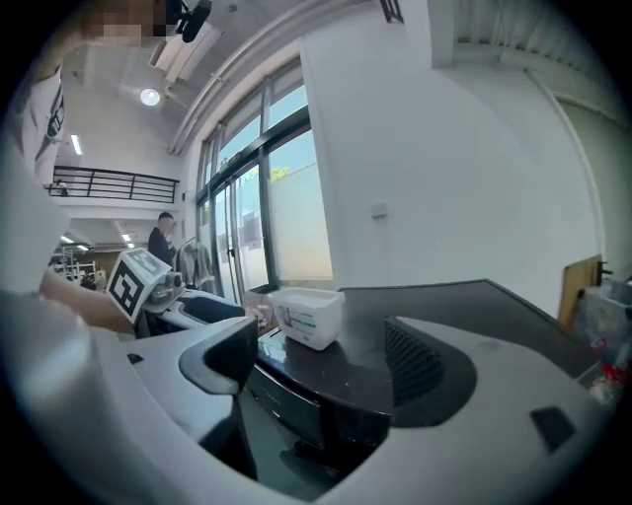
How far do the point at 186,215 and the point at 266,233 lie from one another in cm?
258.8

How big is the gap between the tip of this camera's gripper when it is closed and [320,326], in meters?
0.147

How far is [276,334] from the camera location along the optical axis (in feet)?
1.036

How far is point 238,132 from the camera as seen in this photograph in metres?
2.242

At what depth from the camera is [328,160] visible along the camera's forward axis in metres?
1.055

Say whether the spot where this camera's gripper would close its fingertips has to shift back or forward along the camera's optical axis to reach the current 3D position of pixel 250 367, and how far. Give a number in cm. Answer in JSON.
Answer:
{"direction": "back", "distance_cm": 4.1}

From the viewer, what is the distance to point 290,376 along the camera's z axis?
0.184 m

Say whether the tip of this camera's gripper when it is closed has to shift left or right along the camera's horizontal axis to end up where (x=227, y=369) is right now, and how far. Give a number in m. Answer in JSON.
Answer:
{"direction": "left", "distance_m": 0.035}

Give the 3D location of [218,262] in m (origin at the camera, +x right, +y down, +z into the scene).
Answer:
(-1.907, 0.270, 2.542)

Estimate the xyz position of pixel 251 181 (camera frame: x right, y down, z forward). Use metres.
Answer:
(-1.020, -1.022, 2.051)

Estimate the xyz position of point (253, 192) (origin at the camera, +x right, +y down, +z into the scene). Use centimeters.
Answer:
(-96.2, -83.2, 203.0)

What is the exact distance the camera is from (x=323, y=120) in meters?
1.056

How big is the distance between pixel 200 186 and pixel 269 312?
11.578 feet

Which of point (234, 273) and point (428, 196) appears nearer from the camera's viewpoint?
point (428, 196)

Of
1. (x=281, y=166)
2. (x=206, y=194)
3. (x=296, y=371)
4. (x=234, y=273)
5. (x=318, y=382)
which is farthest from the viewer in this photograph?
(x=206, y=194)

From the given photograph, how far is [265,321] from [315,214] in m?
1.096

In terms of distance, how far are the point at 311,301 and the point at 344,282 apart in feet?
2.691

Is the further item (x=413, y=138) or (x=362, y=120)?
(x=362, y=120)

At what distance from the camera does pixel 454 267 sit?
688mm

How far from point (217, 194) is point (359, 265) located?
298.5 cm

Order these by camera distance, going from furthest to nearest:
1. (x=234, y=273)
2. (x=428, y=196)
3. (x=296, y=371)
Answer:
(x=234, y=273), (x=428, y=196), (x=296, y=371)

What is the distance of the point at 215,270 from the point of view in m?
2.521

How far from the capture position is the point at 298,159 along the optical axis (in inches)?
63.85

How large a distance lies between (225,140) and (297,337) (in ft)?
12.724

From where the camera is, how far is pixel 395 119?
2.578ft

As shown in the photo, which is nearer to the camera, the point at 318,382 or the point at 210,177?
the point at 318,382

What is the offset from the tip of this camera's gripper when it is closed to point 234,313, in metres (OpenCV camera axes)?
(-0.133, 0.055, 0.112)
